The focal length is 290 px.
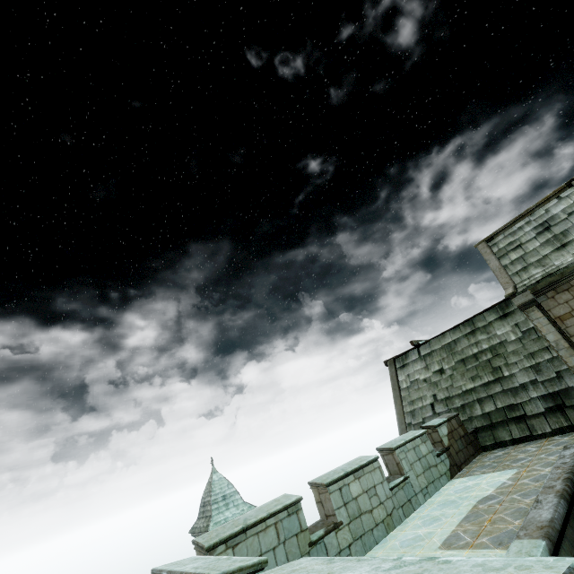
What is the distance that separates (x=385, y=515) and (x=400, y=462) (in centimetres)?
182

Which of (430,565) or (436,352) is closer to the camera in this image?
(430,565)

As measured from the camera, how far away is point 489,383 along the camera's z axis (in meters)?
13.4

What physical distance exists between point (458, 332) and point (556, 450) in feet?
25.2

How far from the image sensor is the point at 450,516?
7188 millimetres

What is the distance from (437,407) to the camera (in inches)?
586

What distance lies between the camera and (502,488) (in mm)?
7660

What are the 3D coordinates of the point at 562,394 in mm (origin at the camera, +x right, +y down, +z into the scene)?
(10525, 4090, 10953)

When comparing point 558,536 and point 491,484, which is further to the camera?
point 491,484

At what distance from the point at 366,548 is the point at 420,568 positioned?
6.93 m

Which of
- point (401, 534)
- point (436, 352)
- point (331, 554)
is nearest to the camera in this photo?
point (331, 554)

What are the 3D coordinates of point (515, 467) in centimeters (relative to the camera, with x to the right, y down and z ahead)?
(703, 557, 884)

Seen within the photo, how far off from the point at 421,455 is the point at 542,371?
261 inches

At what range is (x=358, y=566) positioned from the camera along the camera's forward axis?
2172 mm

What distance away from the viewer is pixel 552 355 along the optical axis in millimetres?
11836

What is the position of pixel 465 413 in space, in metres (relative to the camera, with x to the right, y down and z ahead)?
(8.43, 5.97, 13.59)

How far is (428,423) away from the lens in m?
11.9

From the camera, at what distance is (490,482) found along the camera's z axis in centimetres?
845

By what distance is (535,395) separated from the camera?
11.6 meters

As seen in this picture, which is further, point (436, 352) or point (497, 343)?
point (436, 352)

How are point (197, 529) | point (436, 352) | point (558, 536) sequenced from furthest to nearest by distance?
point (197, 529), point (436, 352), point (558, 536)

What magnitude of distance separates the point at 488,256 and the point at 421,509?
434 inches

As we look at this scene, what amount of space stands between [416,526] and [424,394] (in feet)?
31.3
